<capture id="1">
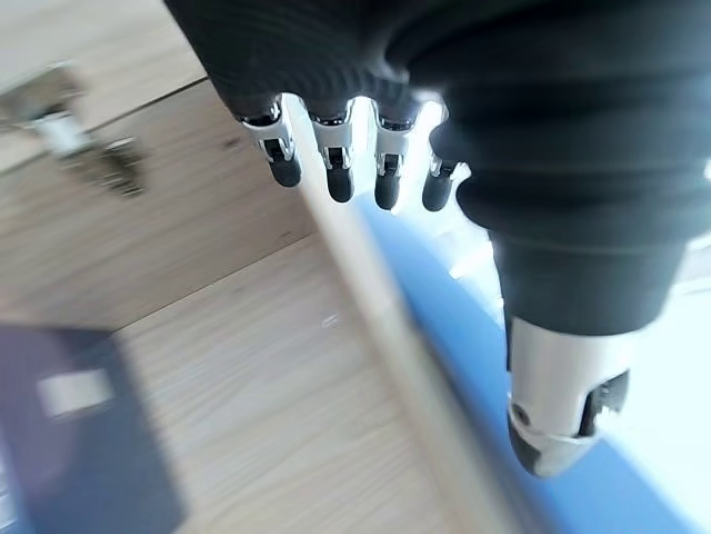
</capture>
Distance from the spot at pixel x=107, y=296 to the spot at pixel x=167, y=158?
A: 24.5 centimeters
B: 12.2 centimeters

A: 24.5 centimeters

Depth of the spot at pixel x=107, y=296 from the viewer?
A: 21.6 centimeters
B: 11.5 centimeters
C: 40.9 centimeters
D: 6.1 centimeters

C: 40.9 centimeters

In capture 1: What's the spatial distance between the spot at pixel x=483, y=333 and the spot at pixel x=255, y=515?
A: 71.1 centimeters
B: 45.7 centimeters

B: 45.7 centimeters

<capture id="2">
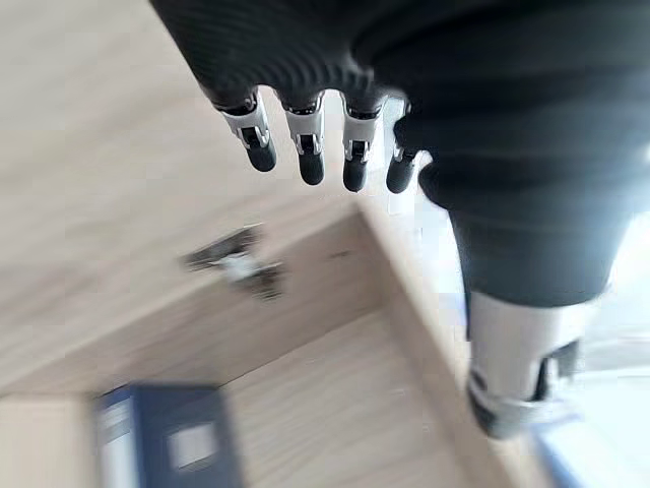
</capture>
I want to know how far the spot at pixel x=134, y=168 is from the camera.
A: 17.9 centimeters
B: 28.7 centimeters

A: 17.9 centimeters

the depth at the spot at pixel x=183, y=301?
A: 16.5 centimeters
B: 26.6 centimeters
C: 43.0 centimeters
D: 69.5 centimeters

B: 26.6 centimeters

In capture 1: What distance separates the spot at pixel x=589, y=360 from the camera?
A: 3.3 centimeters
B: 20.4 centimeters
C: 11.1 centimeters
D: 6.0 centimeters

D: 6.0 centimeters

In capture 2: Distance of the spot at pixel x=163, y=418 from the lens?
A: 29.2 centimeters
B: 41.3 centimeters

B: 41.3 centimeters

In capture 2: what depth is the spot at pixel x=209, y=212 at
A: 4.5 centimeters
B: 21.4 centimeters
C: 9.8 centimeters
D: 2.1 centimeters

B: 21.4 centimeters

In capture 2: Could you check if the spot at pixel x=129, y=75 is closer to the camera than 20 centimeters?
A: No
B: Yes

B: Yes

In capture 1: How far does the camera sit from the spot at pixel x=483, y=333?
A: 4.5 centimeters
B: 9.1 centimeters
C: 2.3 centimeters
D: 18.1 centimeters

D: 18.1 centimeters

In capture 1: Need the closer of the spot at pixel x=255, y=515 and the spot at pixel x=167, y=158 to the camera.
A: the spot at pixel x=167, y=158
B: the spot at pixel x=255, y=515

A: the spot at pixel x=167, y=158

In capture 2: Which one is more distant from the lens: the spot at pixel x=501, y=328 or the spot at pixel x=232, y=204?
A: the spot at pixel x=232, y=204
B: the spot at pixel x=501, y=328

A: the spot at pixel x=232, y=204

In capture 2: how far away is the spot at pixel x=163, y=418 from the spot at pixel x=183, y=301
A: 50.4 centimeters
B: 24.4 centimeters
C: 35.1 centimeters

B: 24.4 centimeters

